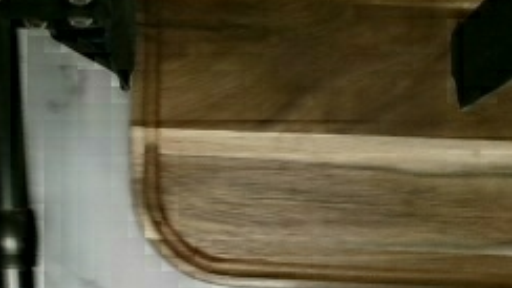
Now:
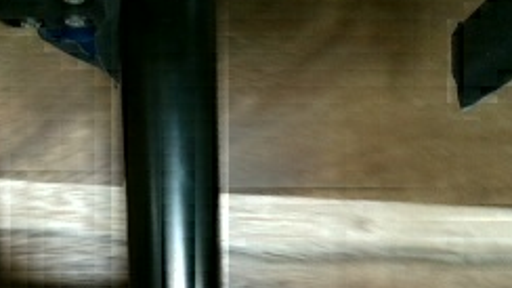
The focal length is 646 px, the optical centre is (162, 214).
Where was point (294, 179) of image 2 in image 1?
[435, 130]
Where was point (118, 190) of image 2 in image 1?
[334, 139]
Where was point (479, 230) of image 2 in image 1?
out of view
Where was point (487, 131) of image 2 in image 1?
out of view
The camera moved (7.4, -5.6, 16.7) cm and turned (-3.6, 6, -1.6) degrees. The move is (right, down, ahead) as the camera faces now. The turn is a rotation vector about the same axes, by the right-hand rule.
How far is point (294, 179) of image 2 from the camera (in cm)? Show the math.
Same point in image 1: (435, 130)
Lens distortion: small
Without the rotation = (435, 130) rotated by (3.6, -6, 1.6) degrees = (363, 99)
Shift in y = 99 - 179 = -80 px
Pixels from centre = 99 - 214 = -115 px
Depth = (focal length * move down - pixels from centre * move ahead) / shift = (646 * (-5.6) - (-115) * 16.7) / (-80) = (-3617.6 - (-1920.5)) / (-80) = -1697.1 / (-80) = 21.2 cm
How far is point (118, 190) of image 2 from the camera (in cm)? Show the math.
Same point in image 1: (334, 139)
Lens distortion: small
Without the rotation = (334, 139) rotated by (3.6, -6, 1.6) degrees = (267, 103)
Shift in x = 267 - 118 = 149 px
Pixels from centre = 267 - 162 = 105 px
Depth = (focal length * move right - pixels from centre * move ahead) / shift = (646 * 7.4 - 105 * 16.7) / 149 = (4780.4 - 1753.5) / 149 = 3026.9 / 149 = 20.3 cm
